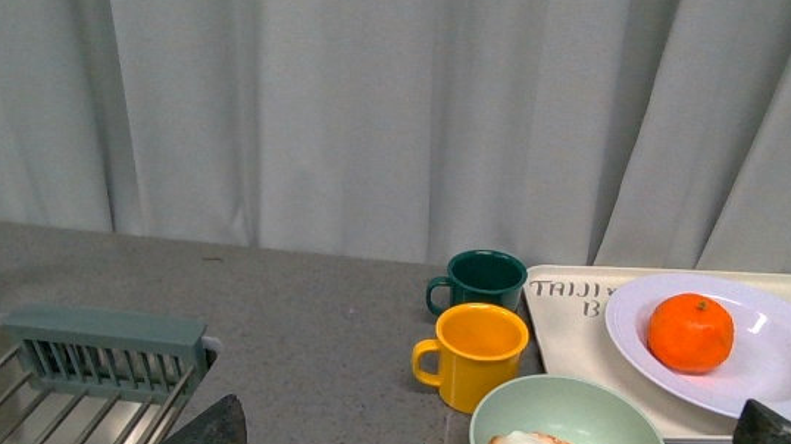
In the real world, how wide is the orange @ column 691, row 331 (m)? About 0.072 m
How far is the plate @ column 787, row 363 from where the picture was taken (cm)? About 57.1 cm
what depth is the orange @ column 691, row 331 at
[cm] About 51.4 cm
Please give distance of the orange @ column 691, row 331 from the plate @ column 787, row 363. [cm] About 13.7 cm
